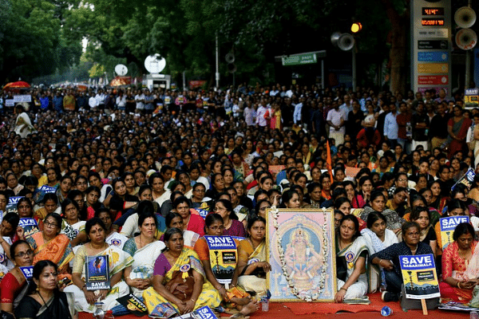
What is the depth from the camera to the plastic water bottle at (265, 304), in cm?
839.8
